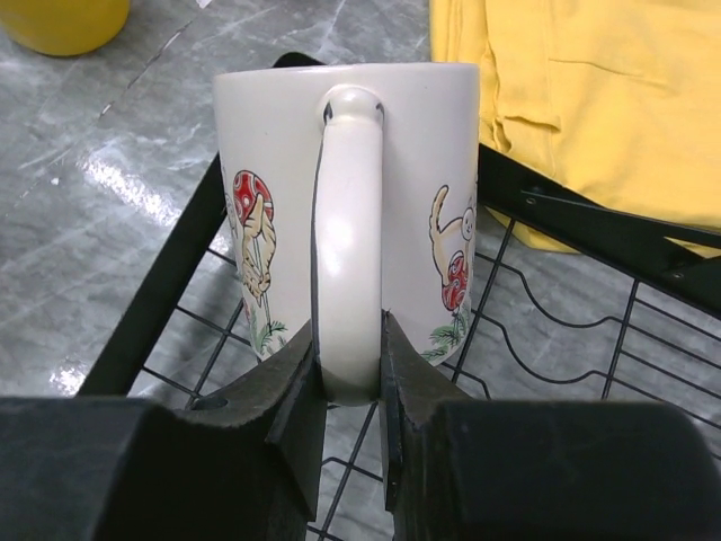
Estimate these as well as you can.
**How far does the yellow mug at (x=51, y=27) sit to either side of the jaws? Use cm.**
Left by 18.4 centimeters

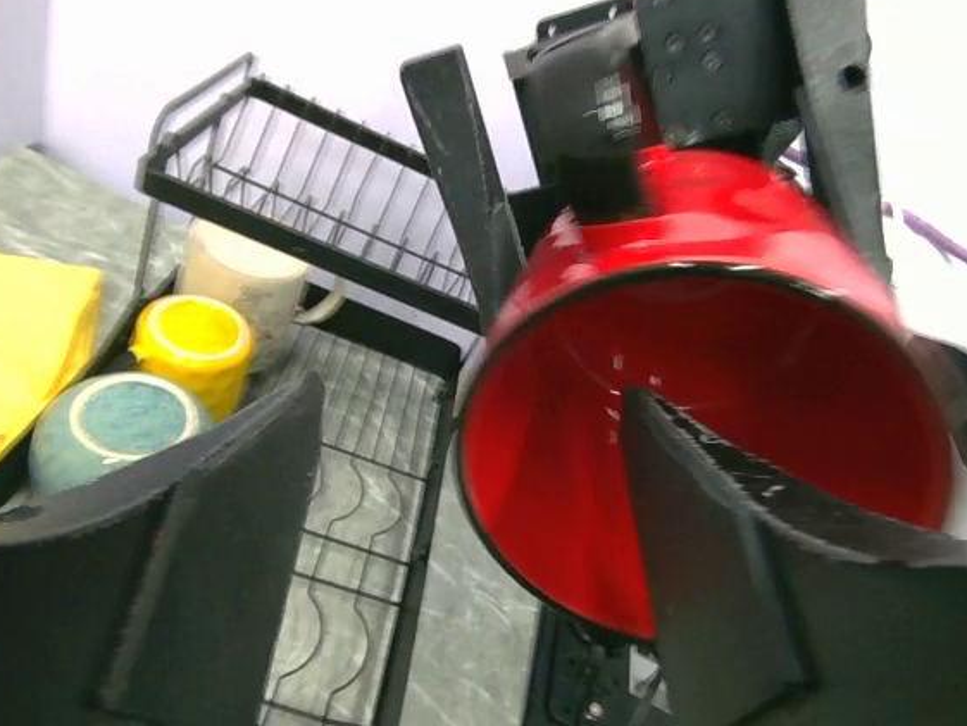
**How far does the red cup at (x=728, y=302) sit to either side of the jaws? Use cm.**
Right by 6.0 centimeters

